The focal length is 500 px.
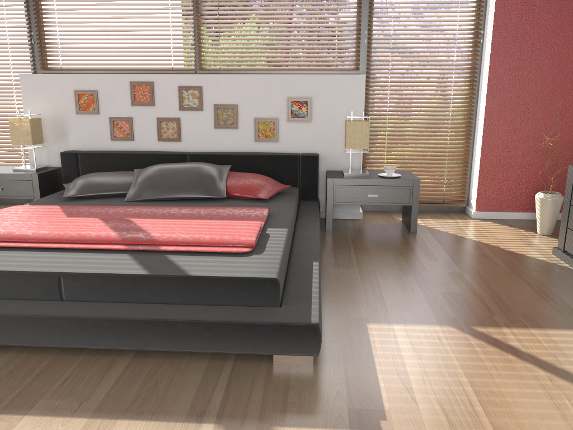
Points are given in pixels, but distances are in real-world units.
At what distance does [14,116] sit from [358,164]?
316cm

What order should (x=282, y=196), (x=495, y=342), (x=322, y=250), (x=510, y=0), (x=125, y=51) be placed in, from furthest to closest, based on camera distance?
(x=125, y=51), (x=510, y=0), (x=282, y=196), (x=322, y=250), (x=495, y=342)

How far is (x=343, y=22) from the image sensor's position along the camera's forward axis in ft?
13.9

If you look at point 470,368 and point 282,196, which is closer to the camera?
point 470,368

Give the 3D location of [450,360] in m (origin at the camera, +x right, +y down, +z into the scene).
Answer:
(0.66, 0.59, 2.00)

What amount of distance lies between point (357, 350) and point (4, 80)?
13.5 ft

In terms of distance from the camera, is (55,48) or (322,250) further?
(55,48)

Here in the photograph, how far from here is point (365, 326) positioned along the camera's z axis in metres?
2.29

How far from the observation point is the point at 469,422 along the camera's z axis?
1.62 m

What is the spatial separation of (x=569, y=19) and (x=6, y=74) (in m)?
4.81

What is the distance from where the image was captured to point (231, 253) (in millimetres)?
2334

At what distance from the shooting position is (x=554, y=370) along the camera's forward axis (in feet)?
6.32

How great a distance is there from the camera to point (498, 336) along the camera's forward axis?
2203 millimetres

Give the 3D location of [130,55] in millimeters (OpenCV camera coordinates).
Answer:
(-1374, -1399, 4360)

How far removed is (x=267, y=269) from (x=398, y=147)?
2.64m

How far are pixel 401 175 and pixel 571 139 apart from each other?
150cm

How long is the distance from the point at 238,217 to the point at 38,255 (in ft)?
3.52

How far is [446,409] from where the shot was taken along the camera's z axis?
1690 mm

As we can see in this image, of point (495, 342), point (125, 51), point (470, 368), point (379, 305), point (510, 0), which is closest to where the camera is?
point (470, 368)

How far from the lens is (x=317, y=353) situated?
192 cm

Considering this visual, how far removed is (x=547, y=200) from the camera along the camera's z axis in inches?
146

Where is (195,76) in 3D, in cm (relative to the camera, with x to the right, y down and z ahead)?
(-75, -114, 410)
